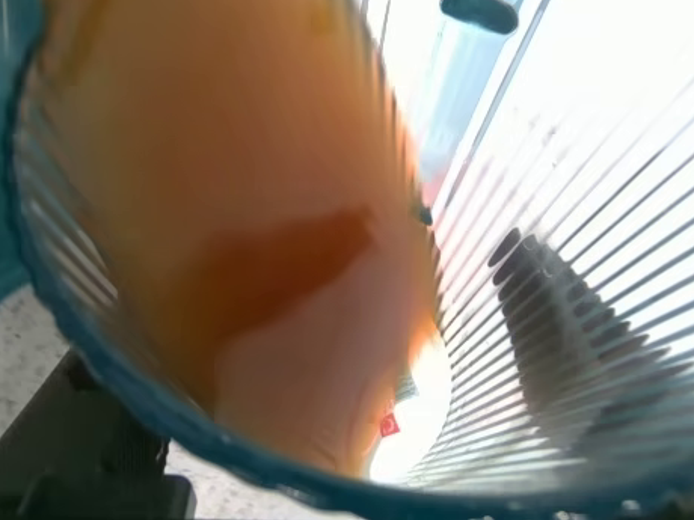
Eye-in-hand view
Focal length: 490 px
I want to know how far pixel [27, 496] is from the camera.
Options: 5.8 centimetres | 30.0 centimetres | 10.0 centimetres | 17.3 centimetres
5.8 centimetres
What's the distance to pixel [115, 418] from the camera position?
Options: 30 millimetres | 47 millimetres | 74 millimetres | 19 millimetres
74 millimetres
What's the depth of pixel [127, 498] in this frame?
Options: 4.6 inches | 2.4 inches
2.4 inches
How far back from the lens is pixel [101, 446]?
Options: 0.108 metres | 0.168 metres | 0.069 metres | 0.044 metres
0.069 metres
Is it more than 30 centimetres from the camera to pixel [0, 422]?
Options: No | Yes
No
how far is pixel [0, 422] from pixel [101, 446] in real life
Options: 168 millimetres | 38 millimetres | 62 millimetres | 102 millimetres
168 millimetres
